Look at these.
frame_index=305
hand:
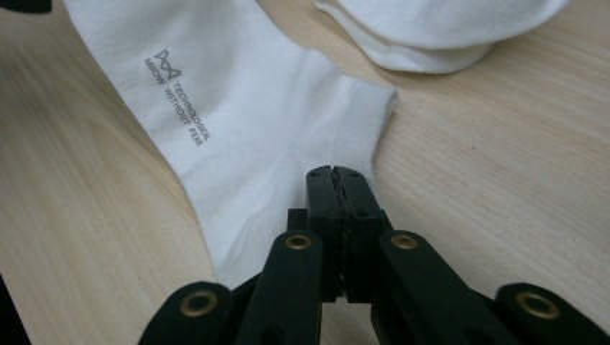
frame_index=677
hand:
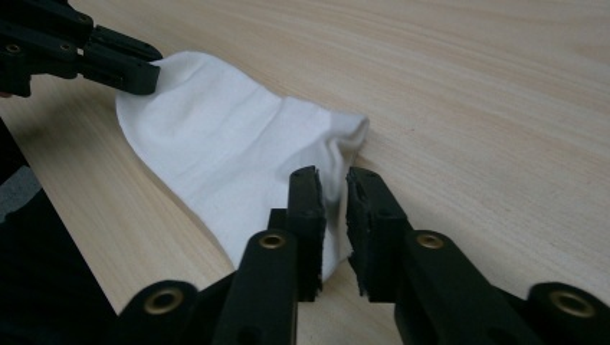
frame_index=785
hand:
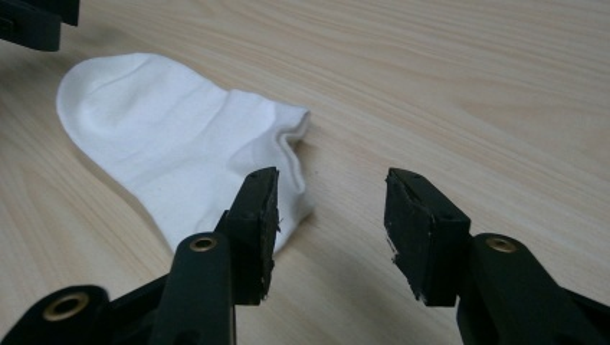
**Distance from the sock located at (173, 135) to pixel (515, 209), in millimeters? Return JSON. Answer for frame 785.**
{"estimate_mm": 176}

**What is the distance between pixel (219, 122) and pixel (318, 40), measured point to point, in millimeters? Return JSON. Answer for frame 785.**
{"estimate_mm": 96}

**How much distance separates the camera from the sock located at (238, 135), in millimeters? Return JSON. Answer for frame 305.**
{"estimate_mm": 120}

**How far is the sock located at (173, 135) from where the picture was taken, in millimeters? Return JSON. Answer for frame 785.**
{"estimate_mm": 179}

